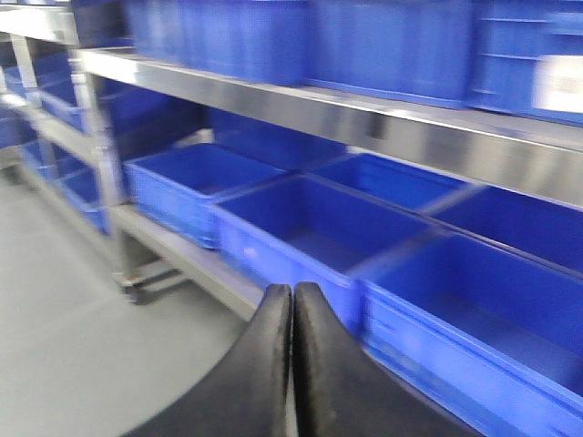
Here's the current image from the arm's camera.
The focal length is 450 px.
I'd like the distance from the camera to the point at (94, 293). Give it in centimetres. 175.2
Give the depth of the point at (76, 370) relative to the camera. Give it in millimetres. 1394
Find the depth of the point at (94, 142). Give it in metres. 1.431
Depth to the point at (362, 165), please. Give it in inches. 61.0
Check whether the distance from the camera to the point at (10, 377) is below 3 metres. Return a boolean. True
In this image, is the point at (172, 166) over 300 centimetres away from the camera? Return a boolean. False
